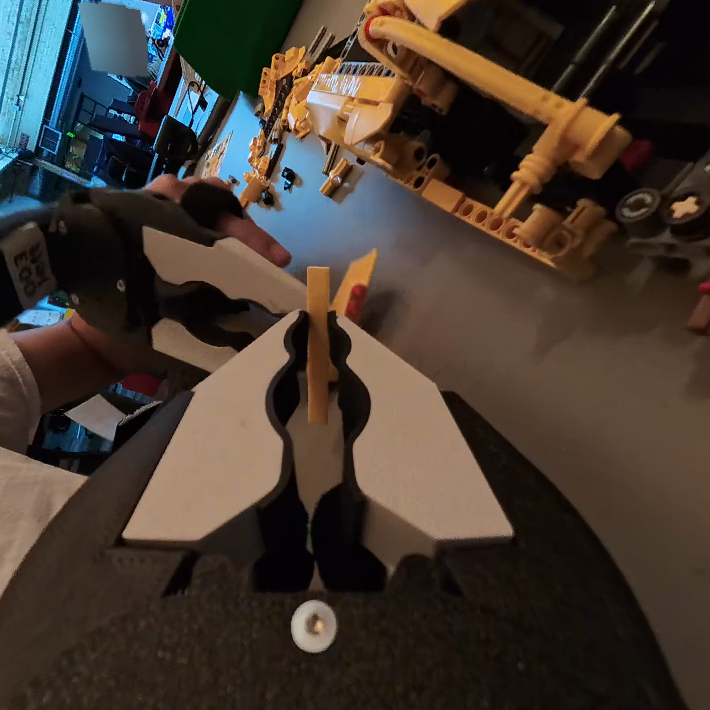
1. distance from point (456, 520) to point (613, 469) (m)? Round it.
0.05 m
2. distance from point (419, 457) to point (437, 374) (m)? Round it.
0.07 m
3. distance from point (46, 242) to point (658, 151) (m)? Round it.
0.26 m
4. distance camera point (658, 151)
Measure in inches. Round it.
4 in
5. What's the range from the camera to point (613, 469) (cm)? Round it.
10 cm
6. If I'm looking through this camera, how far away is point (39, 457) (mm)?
1702 mm
